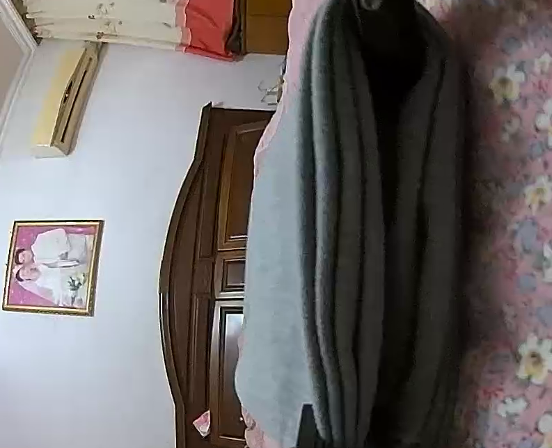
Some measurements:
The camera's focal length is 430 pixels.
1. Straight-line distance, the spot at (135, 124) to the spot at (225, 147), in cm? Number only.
77.1
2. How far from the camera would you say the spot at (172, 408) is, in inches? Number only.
97.1
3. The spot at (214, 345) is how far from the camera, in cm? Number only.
252.0
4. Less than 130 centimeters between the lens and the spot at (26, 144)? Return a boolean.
False
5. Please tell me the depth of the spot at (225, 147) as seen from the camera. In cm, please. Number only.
296.5
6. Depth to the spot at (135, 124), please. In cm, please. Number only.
310.5
